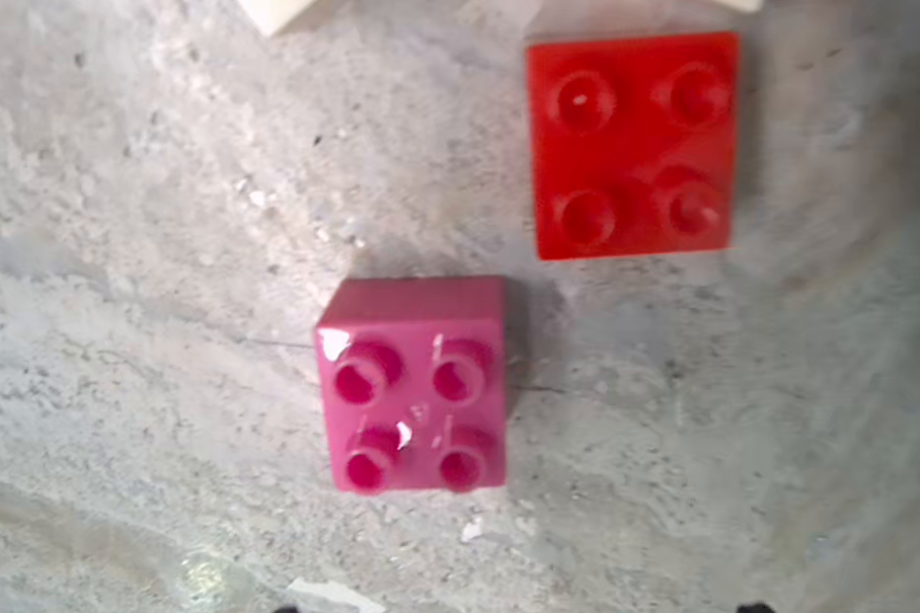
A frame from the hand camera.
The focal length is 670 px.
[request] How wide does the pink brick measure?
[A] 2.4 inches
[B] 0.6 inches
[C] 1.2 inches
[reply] C
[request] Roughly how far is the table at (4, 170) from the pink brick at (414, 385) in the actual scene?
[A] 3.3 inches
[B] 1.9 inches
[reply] A
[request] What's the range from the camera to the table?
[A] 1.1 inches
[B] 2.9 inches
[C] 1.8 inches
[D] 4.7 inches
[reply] D
